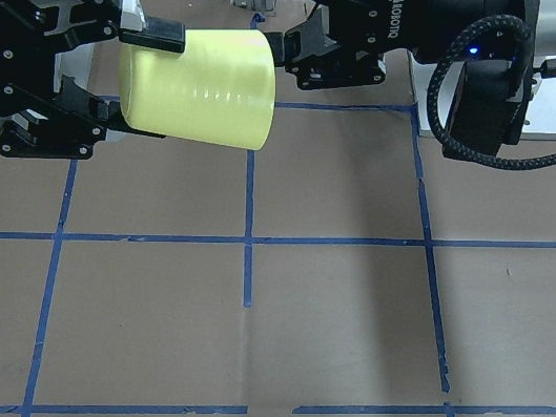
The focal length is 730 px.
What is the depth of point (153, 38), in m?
0.426
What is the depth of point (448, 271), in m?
0.962
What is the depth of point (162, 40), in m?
0.428
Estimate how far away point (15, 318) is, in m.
0.900
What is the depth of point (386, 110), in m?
1.093
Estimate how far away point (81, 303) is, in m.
0.911
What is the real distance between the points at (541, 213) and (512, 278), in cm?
12.5
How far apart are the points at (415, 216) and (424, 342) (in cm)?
19.2
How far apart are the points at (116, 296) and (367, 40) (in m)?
0.575
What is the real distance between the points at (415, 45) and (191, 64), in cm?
13.3
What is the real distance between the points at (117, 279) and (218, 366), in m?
0.182
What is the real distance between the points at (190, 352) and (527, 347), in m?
0.415
